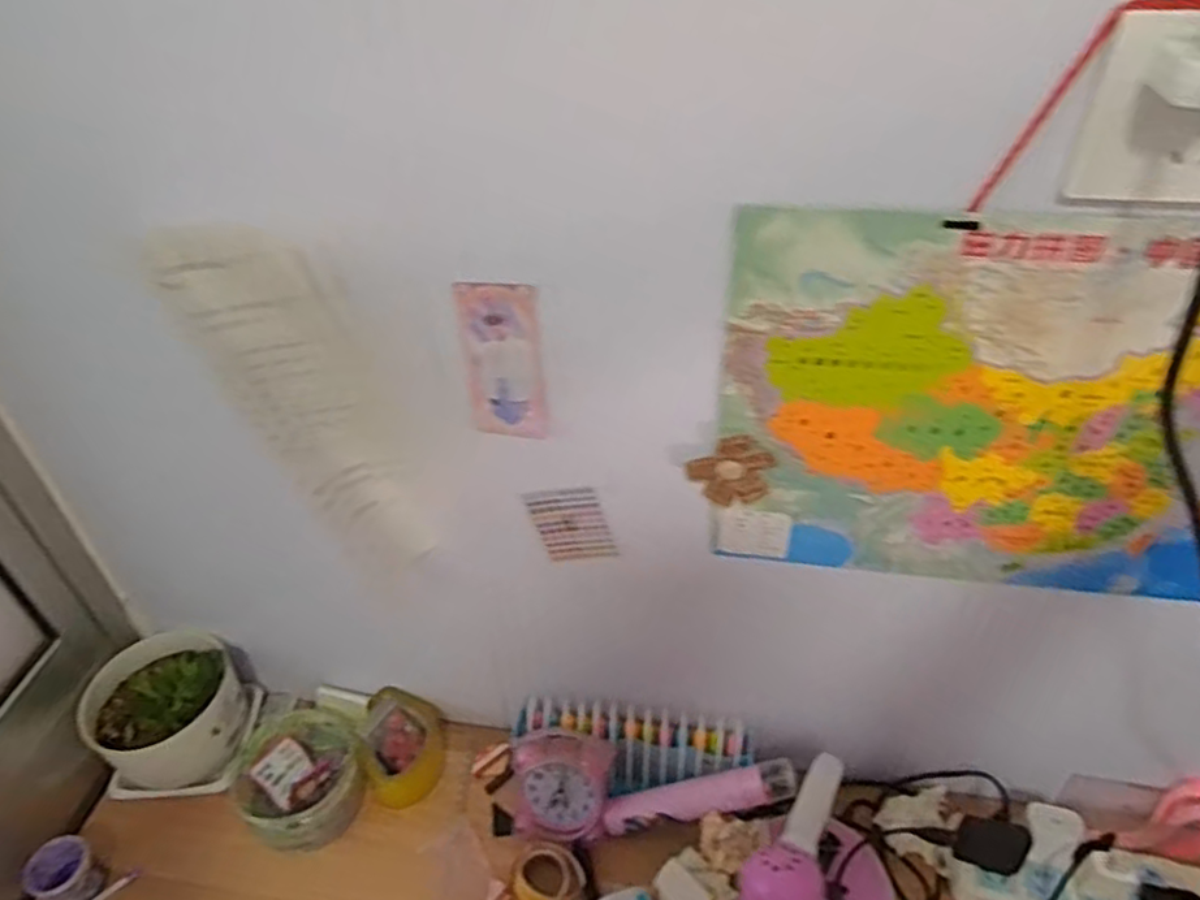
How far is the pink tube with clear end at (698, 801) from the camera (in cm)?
75.2
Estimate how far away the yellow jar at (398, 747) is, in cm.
84.7
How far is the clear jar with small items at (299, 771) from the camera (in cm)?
82.2
